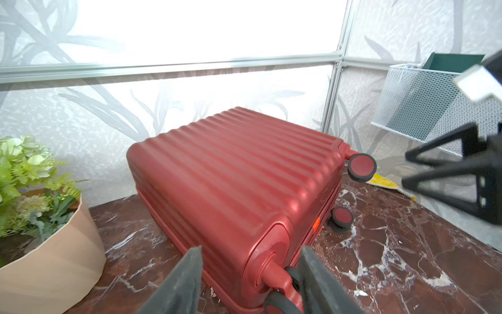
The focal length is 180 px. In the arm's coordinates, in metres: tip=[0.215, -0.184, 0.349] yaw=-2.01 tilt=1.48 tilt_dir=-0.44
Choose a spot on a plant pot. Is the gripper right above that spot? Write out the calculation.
Plant pot: at (49, 279)
Where the gripper would land: below the image
Gap right in the image ~ -0.341 m
Gap up in the image ~ 0.098 m
Image right, in the arm's axes = (cos(yaw), sin(yaw)) = (cos(-2.01), sin(-2.01)) = (-0.425, -0.905)
Image up, in the arm's axes = (-sin(yaw), cos(yaw)) = (0.905, -0.425)
Move = gap right * image right + gap up * image up = -0.341 * (-0.425, -0.905) + 0.098 * (0.905, -0.425) = (0.234, 0.267) m
Goal = tip + move = (0.215, -0.184) + (0.234, 0.267) = (0.449, 0.083) m
Length of the move = sqrt(0.234**2 + 0.267**2) = 0.355 m
Lined up (within 0.02 m)? 0.355 >= 0.02, so no
